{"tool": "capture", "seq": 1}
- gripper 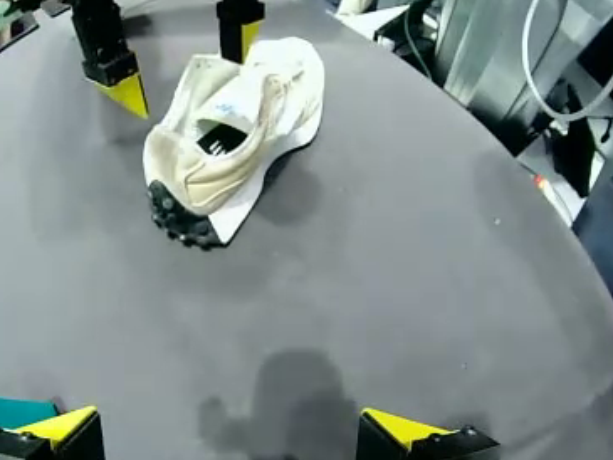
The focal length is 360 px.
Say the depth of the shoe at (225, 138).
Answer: 33.7cm from the camera.
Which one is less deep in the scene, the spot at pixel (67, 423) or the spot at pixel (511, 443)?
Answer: The spot at pixel (67, 423) is closer.
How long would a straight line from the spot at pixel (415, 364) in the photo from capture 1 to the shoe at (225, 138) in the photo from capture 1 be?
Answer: Roughly 27.7cm.
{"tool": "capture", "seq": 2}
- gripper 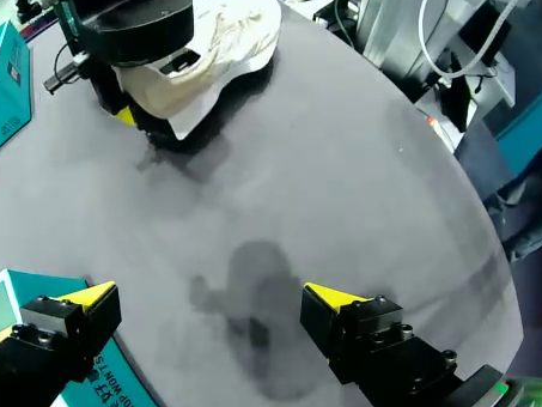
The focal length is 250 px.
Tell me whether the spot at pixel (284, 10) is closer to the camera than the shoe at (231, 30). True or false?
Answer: false
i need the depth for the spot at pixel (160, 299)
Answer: Close to 26.4cm.
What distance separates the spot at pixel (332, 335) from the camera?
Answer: I'd estimate 8.3cm.
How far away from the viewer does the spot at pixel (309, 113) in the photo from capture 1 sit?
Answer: Close to 38.1cm.
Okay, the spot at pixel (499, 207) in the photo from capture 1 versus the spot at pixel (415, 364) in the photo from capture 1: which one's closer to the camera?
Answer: The spot at pixel (415, 364) in the photo from capture 1.
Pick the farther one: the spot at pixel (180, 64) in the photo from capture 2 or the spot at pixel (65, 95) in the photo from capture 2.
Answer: It's the spot at pixel (65, 95) in the photo from capture 2.
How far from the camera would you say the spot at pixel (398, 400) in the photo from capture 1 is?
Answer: About 27.6cm.
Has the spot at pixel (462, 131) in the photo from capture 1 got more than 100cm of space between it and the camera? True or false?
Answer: false
